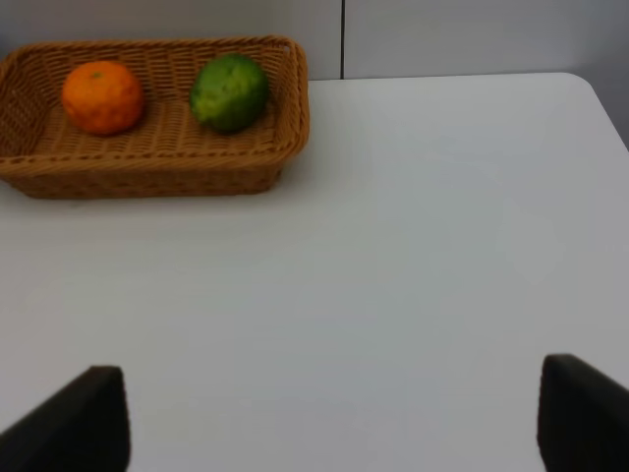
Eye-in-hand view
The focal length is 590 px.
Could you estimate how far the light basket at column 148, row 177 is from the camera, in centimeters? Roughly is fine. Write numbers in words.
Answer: fifty-one centimetres
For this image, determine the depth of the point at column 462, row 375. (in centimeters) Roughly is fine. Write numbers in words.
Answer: forty-two centimetres
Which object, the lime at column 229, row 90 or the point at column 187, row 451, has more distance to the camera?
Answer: the lime at column 229, row 90
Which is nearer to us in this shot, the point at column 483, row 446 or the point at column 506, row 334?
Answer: the point at column 483, row 446
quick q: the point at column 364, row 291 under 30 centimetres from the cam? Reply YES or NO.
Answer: NO
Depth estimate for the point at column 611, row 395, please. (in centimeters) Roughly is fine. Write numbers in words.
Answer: ten centimetres
